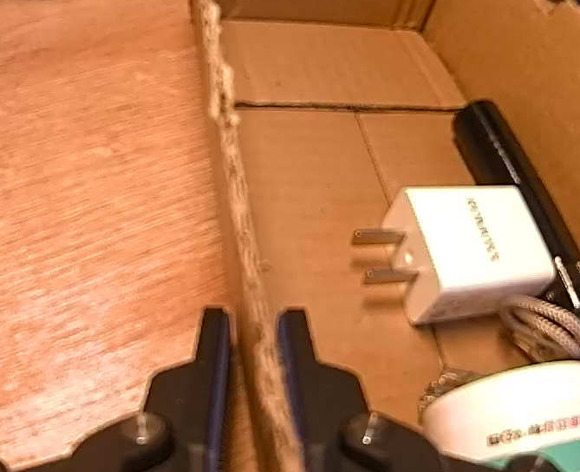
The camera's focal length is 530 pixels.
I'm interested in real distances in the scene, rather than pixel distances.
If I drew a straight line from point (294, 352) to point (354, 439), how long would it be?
2.7 centimetres

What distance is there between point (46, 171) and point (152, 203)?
3.5 centimetres

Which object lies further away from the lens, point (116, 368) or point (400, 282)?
point (400, 282)

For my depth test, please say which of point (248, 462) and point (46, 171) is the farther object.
point (46, 171)

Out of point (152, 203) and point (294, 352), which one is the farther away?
point (152, 203)

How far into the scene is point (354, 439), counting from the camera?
8.0 centimetres

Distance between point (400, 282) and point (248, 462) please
6.2 centimetres

